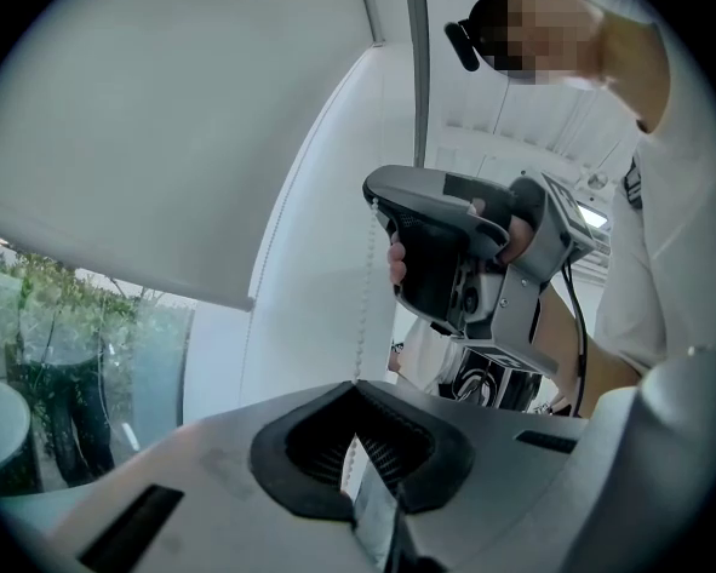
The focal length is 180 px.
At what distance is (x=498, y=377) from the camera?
0.393 metres

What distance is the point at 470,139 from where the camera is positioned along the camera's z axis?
1127 millimetres

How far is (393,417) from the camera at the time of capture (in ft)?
0.223

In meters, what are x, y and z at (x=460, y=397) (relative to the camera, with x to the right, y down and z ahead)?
(0.301, 0.319, 0.441)

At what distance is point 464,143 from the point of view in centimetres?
115.9

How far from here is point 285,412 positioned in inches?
2.53

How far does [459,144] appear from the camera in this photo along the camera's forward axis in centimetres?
117.6

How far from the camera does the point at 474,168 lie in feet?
4.880

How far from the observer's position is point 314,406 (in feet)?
0.234

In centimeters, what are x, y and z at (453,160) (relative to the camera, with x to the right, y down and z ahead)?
(94.2, -123.0, 148.1)

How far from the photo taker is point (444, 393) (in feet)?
1.575

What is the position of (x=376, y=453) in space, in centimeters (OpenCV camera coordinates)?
(1.1, 9.0, 7.7)
